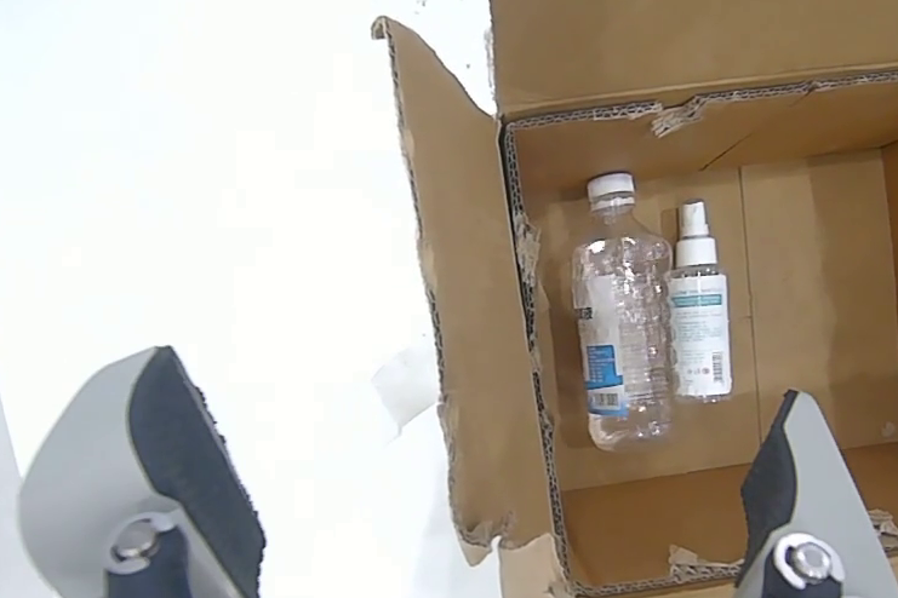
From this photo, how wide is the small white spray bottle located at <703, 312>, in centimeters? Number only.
3.9
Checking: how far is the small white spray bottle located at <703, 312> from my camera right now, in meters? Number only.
0.390
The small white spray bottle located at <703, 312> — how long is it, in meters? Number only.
0.139
